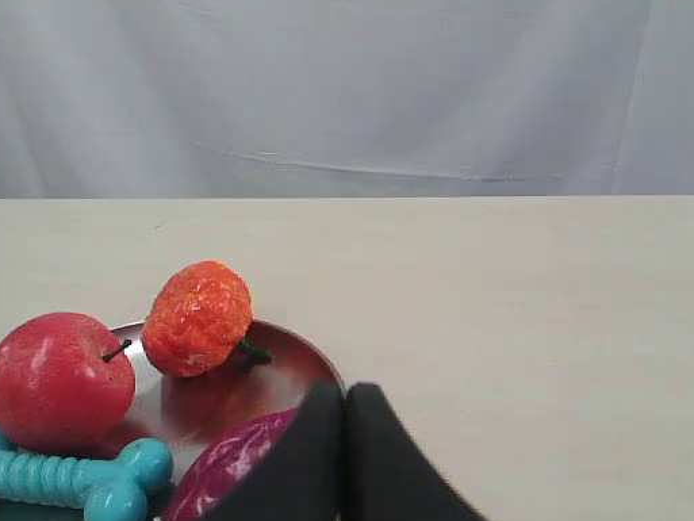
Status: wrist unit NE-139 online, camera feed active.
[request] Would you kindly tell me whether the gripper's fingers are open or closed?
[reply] The gripper's fingers are closed together.
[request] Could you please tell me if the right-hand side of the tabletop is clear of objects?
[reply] Yes, it is clear.
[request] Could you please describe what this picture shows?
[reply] A dark gripper reaches over a pale tabletop with a shiny round dish holding a red apple, a bumpy orange-red item, a purple oblong item and a turquoise bone-shaped item, with a light cloth hanging behind.
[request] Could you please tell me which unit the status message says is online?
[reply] Unit NE-139
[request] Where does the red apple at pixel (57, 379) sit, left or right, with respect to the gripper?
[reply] I'm going with left.
